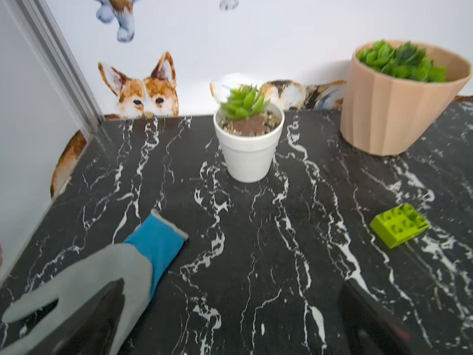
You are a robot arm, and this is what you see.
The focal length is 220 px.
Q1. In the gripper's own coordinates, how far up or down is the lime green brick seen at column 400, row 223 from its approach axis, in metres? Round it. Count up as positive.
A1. -0.08

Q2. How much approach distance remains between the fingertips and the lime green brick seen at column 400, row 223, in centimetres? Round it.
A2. 14

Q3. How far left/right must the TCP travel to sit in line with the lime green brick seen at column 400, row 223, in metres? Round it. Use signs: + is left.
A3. -0.19

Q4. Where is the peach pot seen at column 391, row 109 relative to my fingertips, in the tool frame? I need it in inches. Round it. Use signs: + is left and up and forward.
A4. (-8, 1, 9)

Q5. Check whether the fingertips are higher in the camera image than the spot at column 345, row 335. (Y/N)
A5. Y

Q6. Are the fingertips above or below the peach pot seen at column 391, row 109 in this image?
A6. below

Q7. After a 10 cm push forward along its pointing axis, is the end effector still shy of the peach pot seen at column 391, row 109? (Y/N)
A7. Y

